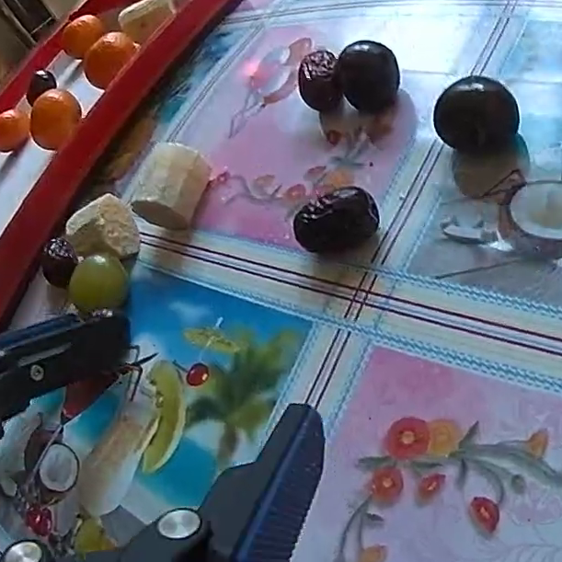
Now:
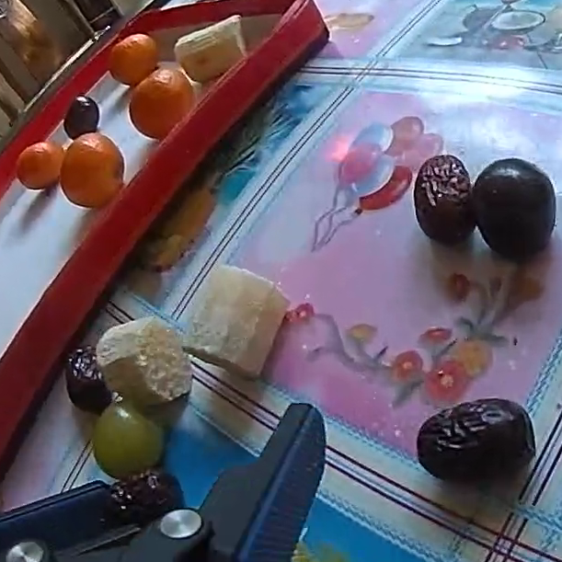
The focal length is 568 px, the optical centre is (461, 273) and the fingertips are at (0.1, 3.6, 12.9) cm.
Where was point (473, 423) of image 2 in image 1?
[329, 199]
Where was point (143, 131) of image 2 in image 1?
[95, 84]
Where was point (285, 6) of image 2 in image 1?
out of view
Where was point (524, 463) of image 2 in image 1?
[372, 231]
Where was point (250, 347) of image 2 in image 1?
[181, 196]
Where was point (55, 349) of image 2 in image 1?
[30, 254]
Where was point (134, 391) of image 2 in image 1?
[96, 245]
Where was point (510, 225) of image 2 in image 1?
[361, 84]
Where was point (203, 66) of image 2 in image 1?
[143, 29]
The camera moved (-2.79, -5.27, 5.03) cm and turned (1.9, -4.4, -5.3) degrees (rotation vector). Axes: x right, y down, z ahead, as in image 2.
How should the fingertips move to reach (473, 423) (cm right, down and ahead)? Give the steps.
Same point in image 1: (329, 199)
Lens distortion: small
Corrected for the turn = (329, 199) rotated by (-1.9, 4.4, 5.3) degrees = (381, 209)
Parallax in y = 209 - 423 = -214 px
Pixels from centre = 209 - 273 = -64 px
Depth = (focal length · move down - pixels from centre · move ahead) / parallax = (568 · (-5.27) - (-64) · 5.03) / (-214) = (-2993.36 - (-321.92)) / (-214) = -2671.44 / (-214) = 12.5 cm
Right of the camera = (x - centre x) · depth / focal length = (473 - 461) · 12.5 / 568 = 0.3 cm
Down from the camera = (y - centre y) · depth / focal length = (423 - 273) · 12.5 / 568 = 3.3 cm
From the fingertips = (right, down, depth) - fingertips = (0.3, 3.3, 12.5) - (0.1, 3.6, 12.9) = (0.2, -0.3, -0.4) cm
If I closed now, would that point be between the fingertips? yes
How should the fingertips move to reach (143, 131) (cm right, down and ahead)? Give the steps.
Same point in image 1: (95, 84)
Lens distortion: too large to triangulate
Depth by eye ≈ 24.6 cm
Right of the camera ≈ -16.0 cm
Down from the camera ≈ -7.1 cm
From the fingertips = (right, down, depth) - fingertips = (-16.0, -7.1, 24.6) - (0.1, 3.6, 12.9) = (-16.1, -10.7, 11.7) cm
If I closed now, would that point be between the fingertips? no
